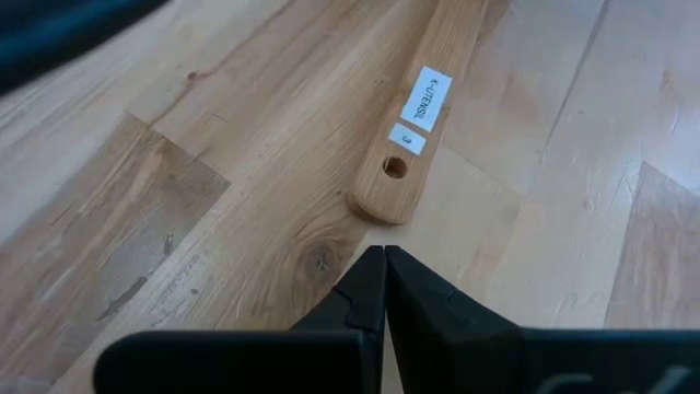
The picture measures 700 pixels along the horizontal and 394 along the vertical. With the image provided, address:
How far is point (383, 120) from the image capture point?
0.431 feet

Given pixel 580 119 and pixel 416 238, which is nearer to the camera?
pixel 416 238

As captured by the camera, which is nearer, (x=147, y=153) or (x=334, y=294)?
(x=334, y=294)

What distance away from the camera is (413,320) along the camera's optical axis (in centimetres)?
7.2

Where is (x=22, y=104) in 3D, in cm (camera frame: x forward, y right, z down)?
(10.4, -9.7, -2.8)

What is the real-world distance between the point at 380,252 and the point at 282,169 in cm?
4.3

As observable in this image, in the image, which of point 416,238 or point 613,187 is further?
point 613,187

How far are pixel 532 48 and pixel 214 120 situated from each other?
0.147m

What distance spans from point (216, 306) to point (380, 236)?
0.053 metres

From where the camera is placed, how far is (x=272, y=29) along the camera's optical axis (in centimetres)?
13.5

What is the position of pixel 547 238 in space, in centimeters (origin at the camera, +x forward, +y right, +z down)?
(13.1, 7.3, 1.4)

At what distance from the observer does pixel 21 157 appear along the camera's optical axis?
9.9cm

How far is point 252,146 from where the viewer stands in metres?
0.116

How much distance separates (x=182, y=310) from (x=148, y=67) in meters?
0.080

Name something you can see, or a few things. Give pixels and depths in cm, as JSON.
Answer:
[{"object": "wooden spatula", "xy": [421, 109], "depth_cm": 13.7}]

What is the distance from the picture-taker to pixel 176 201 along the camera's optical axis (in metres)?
0.105

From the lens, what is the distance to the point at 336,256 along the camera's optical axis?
0.361ft

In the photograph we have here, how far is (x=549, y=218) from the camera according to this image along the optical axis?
0.134 m
